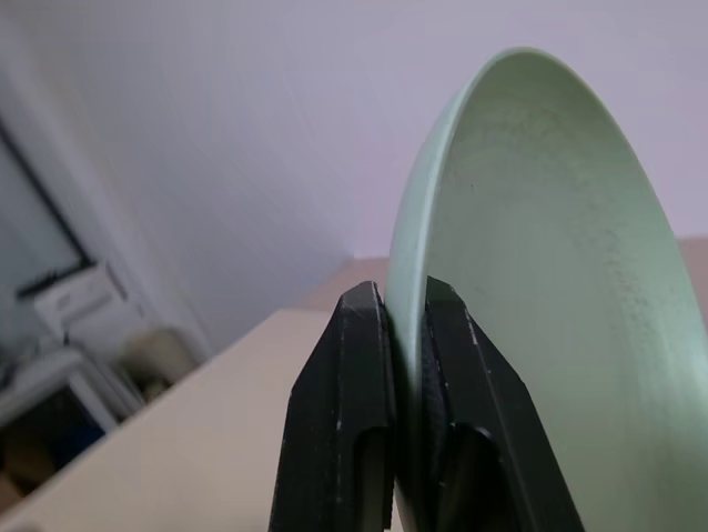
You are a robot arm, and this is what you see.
Q: Quick check: how far is pixel (273, 96) from pixel (495, 305) (centimeters)? Answer in JSON.
A: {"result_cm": 78.6}
Q: how far away is pixel (496, 358) from the camera in this shot
Report lengths in centimeters. Answer in JSON.
A: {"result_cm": 6.5}
Q: What's nearer the camera in this picture, pixel (273, 96) or pixel (516, 252)? Answer in JSON.
A: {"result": "pixel (516, 252)"}
Q: What's the range from the camera to pixel (519, 260) (centimeters)? Answer in JSON.
A: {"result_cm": 15.0}
Q: Pixel (610, 365) and pixel (495, 305): which of them is farther from the lens? Answer in JSON.
A: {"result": "pixel (610, 365)"}
